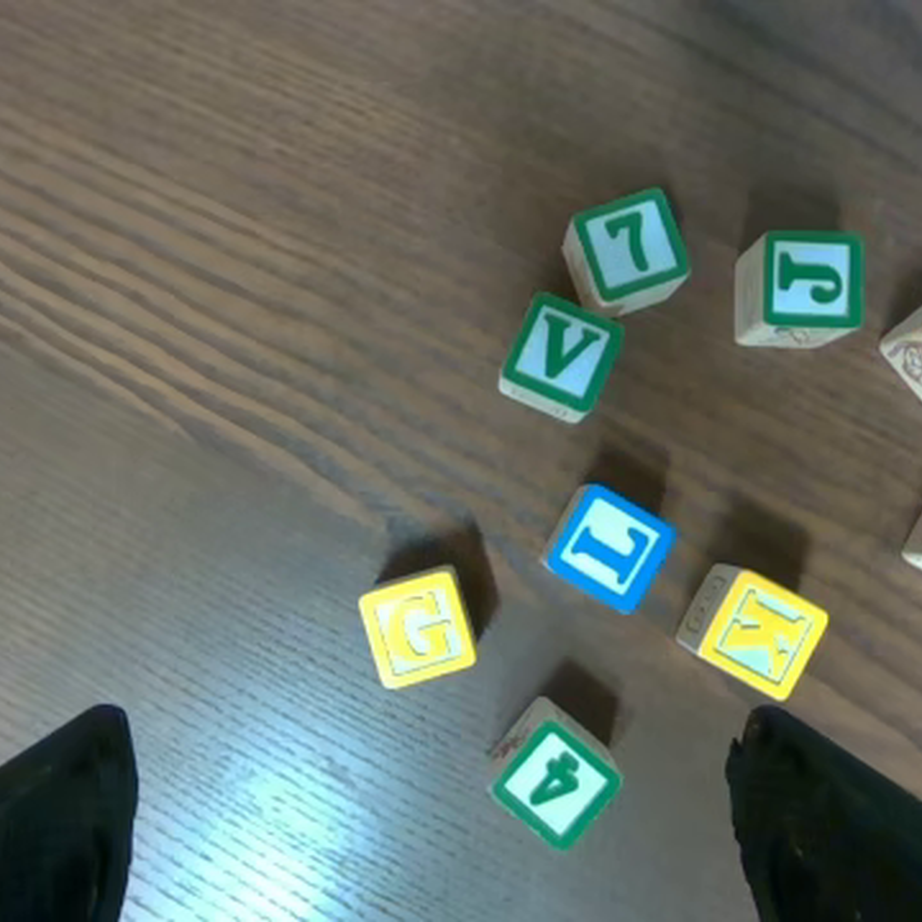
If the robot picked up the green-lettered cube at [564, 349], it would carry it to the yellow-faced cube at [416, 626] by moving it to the left in the frame.
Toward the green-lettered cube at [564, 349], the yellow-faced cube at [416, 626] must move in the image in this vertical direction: up.
